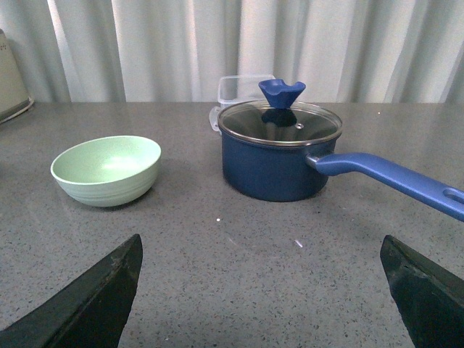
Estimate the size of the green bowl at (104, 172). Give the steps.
Real size ≈ 12.6 cm
Edge pixels: (51, 171), (158, 171)
Size in pixels = 158 - 51 = 107 px
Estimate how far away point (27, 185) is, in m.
0.422
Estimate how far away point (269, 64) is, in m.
0.731
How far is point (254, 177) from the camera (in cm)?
37.3
